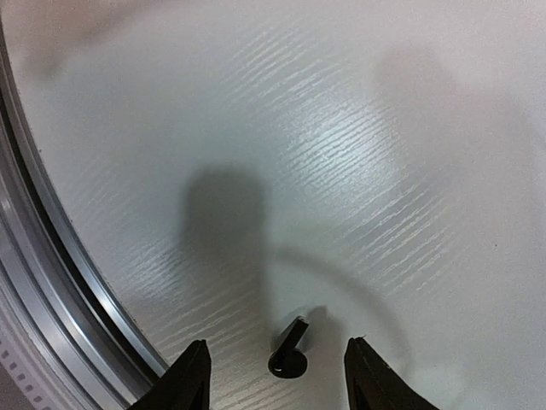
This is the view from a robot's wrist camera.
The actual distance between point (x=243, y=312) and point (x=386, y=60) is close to 0.14 m.
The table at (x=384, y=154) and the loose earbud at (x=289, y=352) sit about 0.10 m from each other.
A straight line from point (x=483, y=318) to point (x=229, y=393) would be 0.15 m long.
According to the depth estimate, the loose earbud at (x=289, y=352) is 0.12 m from the camera.
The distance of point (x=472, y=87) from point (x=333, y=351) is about 0.15 m.
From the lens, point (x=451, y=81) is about 0.12 m away.
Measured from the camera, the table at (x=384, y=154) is 0.12 m away.
